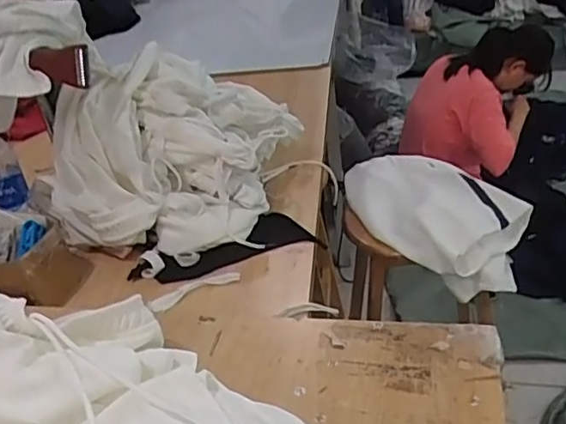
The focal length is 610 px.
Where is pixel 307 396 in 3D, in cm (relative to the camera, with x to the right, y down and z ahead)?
(2.5, 18.5, 60.9)

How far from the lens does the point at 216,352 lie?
0.670 meters

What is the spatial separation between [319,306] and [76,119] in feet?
1.525

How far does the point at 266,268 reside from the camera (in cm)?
86.7

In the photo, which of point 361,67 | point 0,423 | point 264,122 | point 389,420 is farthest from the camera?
point 361,67

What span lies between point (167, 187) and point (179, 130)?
9.0 cm

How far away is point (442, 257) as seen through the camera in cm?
101.1

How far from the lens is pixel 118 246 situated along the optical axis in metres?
0.932

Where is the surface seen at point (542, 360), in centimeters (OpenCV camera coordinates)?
(67.4, 38.7, 156.3)

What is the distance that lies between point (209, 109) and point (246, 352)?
0.473m

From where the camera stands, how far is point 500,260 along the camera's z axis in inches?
41.67

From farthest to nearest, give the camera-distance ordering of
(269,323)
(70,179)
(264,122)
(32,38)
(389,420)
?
1. (264,122)
2. (70,179)
3. (32,38)
4. (269,323)
5. (389,420)

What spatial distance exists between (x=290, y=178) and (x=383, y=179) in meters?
0.218

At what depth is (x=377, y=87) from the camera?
2.337m

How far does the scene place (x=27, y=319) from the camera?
58.0 centimetres

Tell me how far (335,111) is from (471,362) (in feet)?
4.941

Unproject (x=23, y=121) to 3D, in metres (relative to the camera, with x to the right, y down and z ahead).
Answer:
(-0.606, -0.212, 1.427)

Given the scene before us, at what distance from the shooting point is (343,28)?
217.3cm

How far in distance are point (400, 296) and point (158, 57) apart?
1.104 metres

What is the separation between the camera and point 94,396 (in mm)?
547

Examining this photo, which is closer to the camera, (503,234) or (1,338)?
(1,338)

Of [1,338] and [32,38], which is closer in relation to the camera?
[1,338]

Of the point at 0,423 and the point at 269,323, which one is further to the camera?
the point at 269,323
